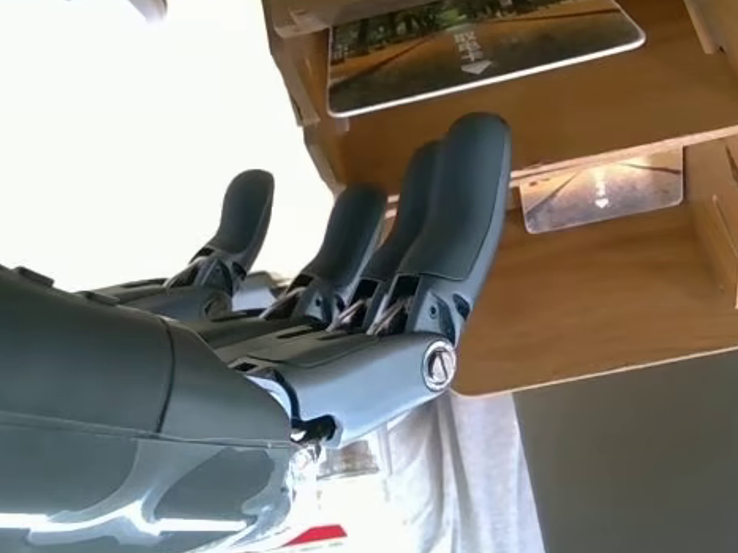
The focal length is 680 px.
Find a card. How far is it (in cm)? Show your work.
Position in the image: (495, 35)
Endpoints: (328, 74), (619, 5)
Apparent size = √((619 - 328)² + (74 - 5)²) = 299 px
Actual size ≈ 5.6 cm
Distance from the camera = focal length · actual size / apparent size = 680 · 5.6 / 299 = 12.7 cm
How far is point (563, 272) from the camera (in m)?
0.24
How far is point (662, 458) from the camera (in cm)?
31.5
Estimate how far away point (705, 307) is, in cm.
22.4
